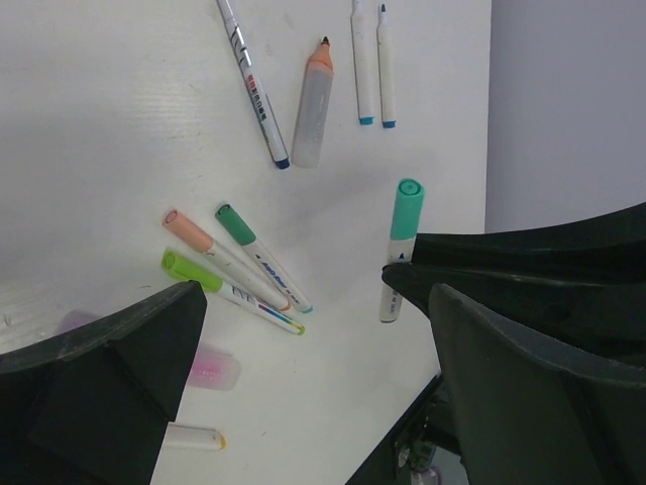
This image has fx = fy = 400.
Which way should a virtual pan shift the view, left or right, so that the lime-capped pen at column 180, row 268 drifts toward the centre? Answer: left
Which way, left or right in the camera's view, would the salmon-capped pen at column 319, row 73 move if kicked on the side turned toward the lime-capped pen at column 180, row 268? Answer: right
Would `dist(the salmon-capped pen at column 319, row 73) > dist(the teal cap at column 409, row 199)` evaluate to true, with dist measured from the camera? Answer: yes
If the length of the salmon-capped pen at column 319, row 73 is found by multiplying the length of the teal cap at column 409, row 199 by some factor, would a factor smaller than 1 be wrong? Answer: yes
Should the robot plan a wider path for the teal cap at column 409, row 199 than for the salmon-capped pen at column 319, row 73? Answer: no
